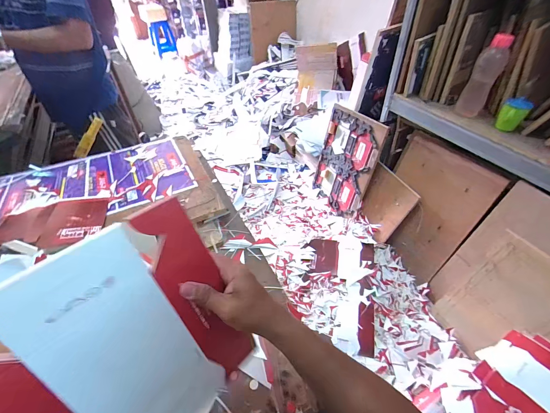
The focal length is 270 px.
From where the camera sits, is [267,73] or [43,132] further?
[267,73]

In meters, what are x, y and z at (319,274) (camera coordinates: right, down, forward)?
(0.224, 0.344, 1.367)

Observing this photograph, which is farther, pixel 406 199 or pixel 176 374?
pixel 406 199

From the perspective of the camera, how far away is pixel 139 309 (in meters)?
0.295

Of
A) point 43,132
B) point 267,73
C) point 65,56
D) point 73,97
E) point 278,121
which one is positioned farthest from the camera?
point 267,73

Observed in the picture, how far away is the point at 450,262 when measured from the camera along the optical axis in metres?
1.214

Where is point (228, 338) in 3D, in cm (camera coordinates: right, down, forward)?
(-8.5, 24.1, 49.5)

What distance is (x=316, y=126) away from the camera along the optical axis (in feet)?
6.045

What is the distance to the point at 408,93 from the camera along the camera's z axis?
1204 millimetres

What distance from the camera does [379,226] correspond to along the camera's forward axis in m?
1.436

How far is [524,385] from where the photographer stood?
33.37 inches

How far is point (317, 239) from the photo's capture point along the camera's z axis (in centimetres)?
149.2

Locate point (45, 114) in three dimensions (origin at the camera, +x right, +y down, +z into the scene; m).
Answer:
(-1.047, -0.417, 1.233)

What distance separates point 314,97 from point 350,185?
3.546ft

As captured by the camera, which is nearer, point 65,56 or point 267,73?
point 65,56

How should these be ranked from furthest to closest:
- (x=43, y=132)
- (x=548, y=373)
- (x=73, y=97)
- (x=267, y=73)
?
(x=267, y=73) > (x=43, y=132) > (x=73, y=97) > (x=548, y=373)

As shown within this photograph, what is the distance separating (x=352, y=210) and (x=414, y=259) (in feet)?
1.327

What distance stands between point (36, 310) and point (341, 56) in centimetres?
264.7

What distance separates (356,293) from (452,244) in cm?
47.4

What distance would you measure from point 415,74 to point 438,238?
731mm

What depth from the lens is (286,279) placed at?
1378 mm

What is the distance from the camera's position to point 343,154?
1579 millimetres

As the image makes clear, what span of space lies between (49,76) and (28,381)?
122.9 centimetres
